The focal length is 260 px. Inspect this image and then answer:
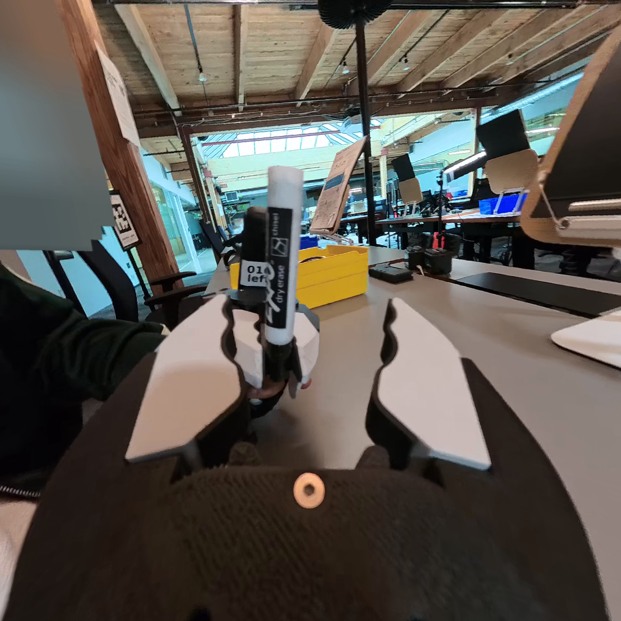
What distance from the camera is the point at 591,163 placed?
257mm

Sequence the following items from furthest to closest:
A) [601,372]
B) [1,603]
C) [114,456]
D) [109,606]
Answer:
[601,372]
[1,603]
[114,456]
[109,606]

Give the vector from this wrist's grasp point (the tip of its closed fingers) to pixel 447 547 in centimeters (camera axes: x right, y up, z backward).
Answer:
(2.3, -4.7, 10.2)

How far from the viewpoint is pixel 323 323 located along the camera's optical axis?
476 mm

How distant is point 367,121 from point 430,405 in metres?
1.832

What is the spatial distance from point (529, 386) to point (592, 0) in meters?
6.651

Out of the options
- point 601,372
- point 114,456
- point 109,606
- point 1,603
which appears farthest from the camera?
point 601,372

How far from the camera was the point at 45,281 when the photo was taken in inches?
130.75

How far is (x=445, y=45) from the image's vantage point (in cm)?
470.3

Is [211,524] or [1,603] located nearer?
[211,524]

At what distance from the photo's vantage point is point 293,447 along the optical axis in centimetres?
23.0

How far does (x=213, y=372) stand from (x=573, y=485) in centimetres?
23.9

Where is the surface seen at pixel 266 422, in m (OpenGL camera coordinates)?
(-0.044, -0.113, -0.263)

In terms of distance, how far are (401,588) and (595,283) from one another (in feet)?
2.154

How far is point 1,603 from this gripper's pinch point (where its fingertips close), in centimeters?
27.2

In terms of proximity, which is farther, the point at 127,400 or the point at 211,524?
the point at 127,400

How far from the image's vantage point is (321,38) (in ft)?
12.691

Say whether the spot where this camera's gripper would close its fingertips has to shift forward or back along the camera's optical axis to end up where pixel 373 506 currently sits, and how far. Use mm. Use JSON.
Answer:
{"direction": "back", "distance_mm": 97}

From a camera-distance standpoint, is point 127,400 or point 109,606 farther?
point 127,400

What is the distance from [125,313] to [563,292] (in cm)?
128.4

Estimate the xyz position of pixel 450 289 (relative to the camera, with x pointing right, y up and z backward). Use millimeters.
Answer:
(295, 45, -551)

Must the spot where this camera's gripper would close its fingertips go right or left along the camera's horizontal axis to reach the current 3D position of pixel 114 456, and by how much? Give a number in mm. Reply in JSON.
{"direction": "left", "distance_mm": 44}

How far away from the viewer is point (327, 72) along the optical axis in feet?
15.895

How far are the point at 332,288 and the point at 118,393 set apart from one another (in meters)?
0.503

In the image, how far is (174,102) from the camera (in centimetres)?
462.4

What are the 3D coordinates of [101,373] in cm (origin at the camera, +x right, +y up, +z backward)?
(-24.6, -7.4, -30.6)

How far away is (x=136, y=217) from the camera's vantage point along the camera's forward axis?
161.1 centimetres
